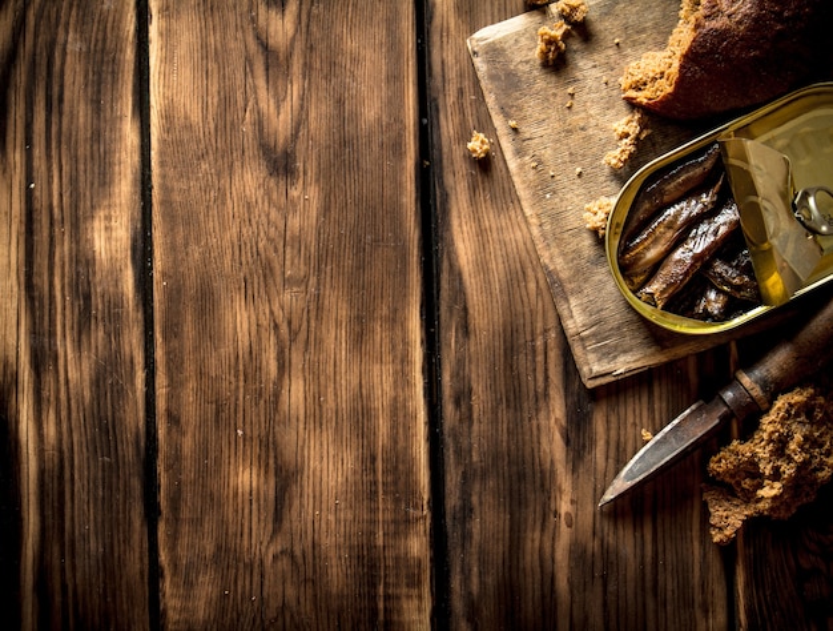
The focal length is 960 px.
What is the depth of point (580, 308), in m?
0.366
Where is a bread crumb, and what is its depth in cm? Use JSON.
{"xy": [627, 139], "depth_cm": 36.0}
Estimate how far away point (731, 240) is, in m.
0.350
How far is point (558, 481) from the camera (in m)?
0.369
